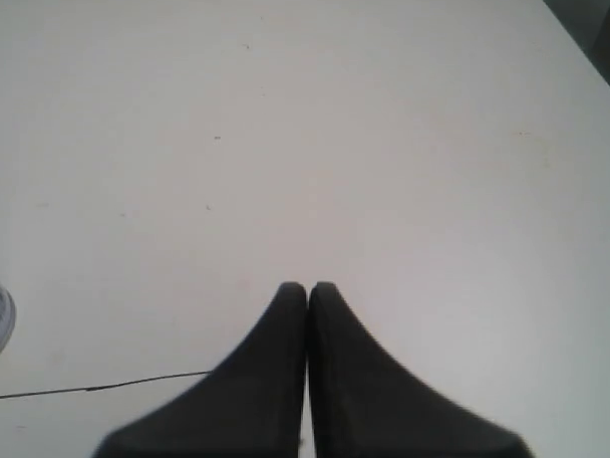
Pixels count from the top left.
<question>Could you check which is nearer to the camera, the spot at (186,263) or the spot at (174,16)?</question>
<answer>spot at (186,263)</answer>
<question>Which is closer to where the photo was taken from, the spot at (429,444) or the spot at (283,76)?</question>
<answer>spot at (429,444)</answer>
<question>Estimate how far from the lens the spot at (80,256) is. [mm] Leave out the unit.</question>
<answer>284</answer>
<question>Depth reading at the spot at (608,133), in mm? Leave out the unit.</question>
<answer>361</answer>
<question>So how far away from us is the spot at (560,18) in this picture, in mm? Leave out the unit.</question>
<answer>558</answer>
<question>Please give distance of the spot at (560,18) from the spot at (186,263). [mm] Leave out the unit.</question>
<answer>519</answer>
